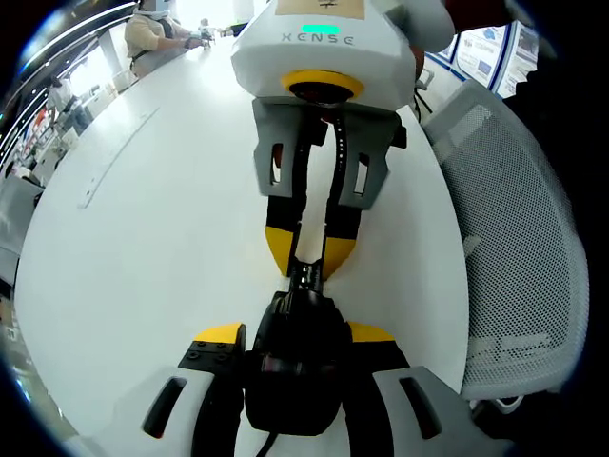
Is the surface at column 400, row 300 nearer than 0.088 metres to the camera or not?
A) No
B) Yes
A) No
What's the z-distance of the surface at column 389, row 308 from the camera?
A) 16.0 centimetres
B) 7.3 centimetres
A) 16.0 centimetres
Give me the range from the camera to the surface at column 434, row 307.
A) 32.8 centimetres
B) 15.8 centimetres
B) 15.8 centimetres
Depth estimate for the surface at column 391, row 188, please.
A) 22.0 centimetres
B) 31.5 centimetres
A) 22.0 centimetres
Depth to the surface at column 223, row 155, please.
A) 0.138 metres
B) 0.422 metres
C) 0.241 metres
C) 0.241 metres
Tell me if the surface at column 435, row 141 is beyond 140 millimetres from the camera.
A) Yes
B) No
A) Yes
